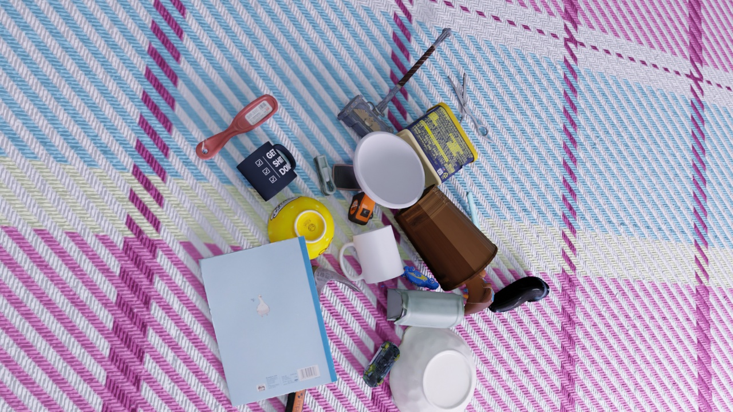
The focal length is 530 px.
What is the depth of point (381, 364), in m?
0.954
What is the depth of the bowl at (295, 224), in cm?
91.9
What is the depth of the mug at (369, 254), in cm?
96.5
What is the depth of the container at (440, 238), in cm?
99.7
